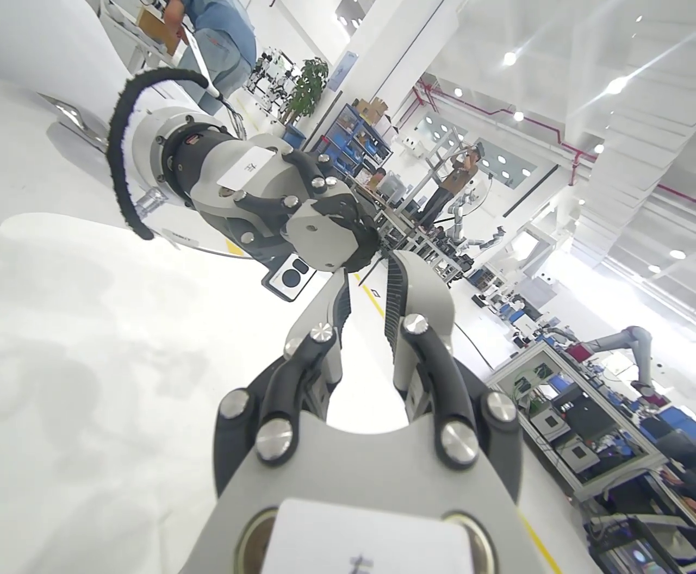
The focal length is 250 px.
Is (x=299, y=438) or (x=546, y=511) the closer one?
(x=299, y=438)

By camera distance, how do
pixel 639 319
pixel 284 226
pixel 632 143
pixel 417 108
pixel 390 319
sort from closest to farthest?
1. pixel 390 319
2. pixel 284 226
3. pixel 632 143
4. pixel 639 319
5. pixel 417 108

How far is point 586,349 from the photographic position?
2750mm

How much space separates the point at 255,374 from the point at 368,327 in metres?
1.868

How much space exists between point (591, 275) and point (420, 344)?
7.574 metres

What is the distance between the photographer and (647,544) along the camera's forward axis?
175.4 cm

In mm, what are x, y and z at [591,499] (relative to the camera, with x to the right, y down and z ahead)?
(2105, 2191, 2278)

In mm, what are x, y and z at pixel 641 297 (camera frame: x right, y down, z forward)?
(5735, 612, 5100)

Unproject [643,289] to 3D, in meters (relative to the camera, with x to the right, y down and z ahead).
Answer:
(5.829, 0.455, 5.142)

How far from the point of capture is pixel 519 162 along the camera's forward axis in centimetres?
613.6

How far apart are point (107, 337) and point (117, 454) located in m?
0.134

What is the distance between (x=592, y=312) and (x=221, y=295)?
679.4 cm

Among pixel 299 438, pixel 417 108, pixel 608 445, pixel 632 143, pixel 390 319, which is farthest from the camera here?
pixel 417 108

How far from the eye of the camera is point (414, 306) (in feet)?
0.312

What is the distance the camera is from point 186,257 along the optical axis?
464mm

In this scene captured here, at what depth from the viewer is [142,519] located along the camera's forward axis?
8.37 inches

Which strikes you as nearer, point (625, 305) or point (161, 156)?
point (161, 156)

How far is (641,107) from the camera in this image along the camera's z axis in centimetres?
332.6

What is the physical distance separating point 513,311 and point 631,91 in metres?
4.260

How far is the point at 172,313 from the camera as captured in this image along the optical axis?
36.6cm

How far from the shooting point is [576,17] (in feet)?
11.332

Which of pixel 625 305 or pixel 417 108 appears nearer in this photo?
pixel 625 305

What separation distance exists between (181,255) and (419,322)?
1.749ft
